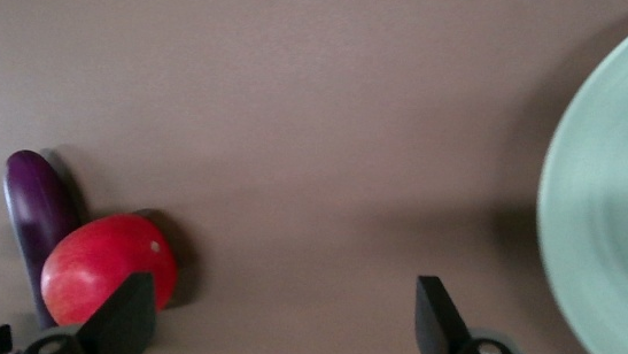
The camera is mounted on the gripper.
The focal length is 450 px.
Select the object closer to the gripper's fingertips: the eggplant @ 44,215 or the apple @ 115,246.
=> apple
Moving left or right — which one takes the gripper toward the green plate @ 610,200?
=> right
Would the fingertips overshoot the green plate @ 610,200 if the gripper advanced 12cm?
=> yep
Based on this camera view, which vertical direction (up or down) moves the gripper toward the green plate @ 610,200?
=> up
